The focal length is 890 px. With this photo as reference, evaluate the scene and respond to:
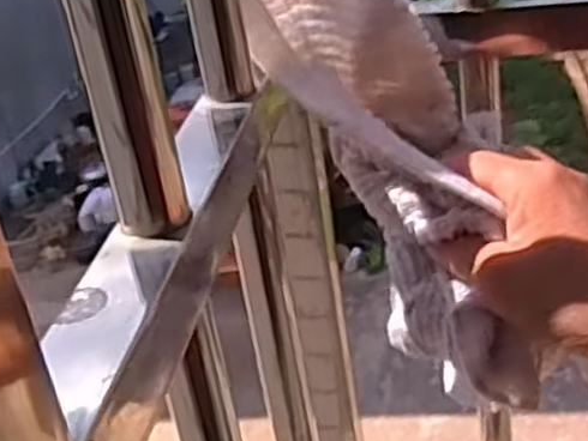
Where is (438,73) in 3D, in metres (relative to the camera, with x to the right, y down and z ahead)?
(0.068, -0.069, 0.412)

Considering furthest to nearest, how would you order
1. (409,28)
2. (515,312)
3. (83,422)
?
(409,28) > (515,312) > (83,422)

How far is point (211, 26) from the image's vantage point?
344 millimetres

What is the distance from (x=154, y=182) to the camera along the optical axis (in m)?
0.260

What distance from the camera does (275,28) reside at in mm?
371

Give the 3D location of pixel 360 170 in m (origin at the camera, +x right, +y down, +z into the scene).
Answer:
(0.031, -0.023, 0.414)

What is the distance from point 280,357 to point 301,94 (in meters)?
0.125

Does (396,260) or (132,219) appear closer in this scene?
(132,219)

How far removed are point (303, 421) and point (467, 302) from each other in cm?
11.0

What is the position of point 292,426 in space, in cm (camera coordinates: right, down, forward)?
(0.0, 10.0, 43.5)

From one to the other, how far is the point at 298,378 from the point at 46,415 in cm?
26.2

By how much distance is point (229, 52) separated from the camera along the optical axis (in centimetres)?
34.9

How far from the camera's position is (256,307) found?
0.402m

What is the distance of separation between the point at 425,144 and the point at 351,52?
0.057 metres

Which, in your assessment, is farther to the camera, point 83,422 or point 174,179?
point 174,179

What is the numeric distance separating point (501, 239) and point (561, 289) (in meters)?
0.039

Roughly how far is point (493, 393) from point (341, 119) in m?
0.131

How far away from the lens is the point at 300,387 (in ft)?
1.397

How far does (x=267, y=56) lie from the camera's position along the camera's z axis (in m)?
0.370

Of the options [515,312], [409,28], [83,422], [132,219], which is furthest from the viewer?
[409,28]

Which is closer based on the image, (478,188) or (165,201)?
(165,201)

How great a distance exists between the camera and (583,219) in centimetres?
34.4

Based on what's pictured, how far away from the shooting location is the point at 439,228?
1.261 feet
